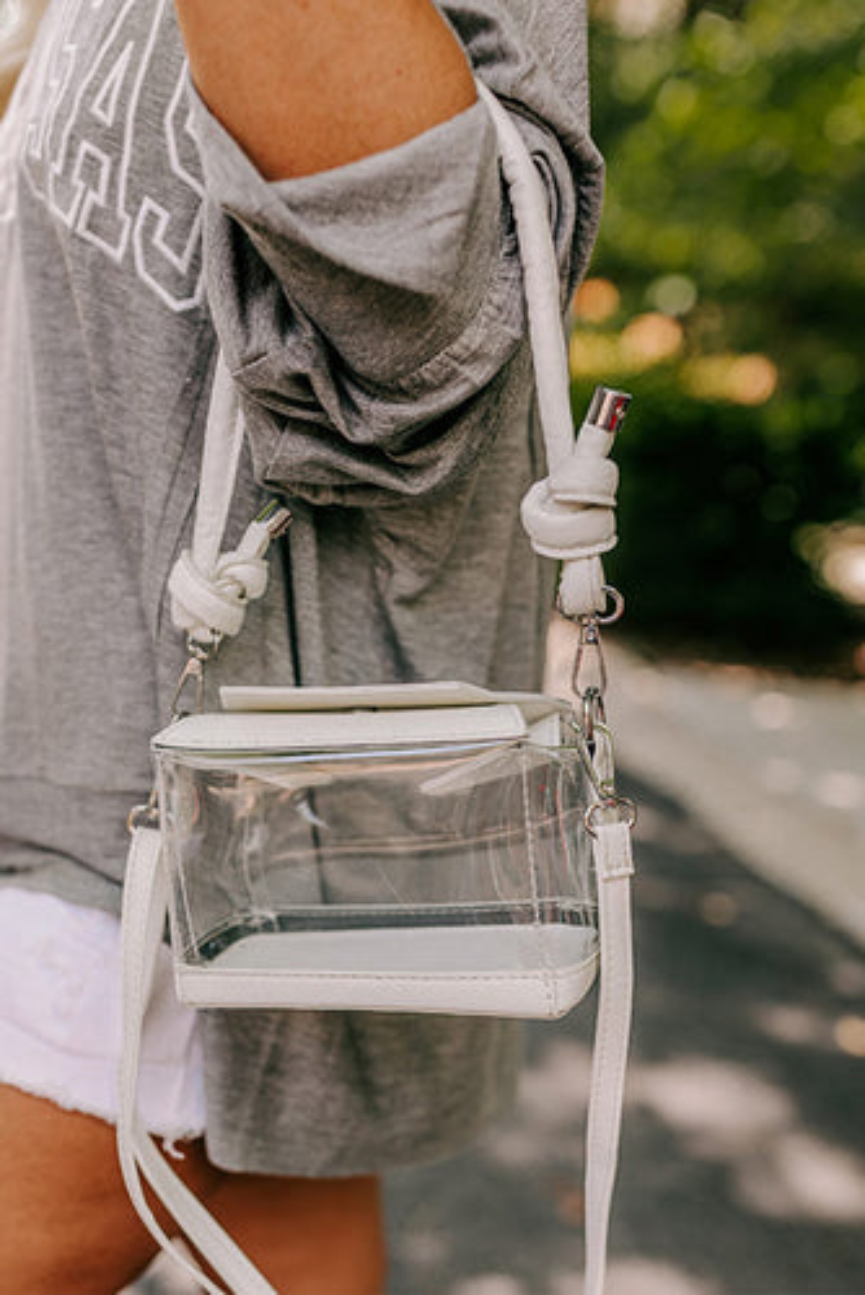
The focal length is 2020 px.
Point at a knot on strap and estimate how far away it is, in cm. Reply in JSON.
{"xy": [576, 521], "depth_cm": 84.0}
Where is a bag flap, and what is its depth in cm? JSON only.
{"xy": [340, 729], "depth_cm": 86.0}
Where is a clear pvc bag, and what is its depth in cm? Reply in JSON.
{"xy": [381, 855], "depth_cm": 93.9}
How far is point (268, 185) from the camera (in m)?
0.793
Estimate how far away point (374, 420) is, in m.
0.840
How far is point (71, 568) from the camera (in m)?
0.976
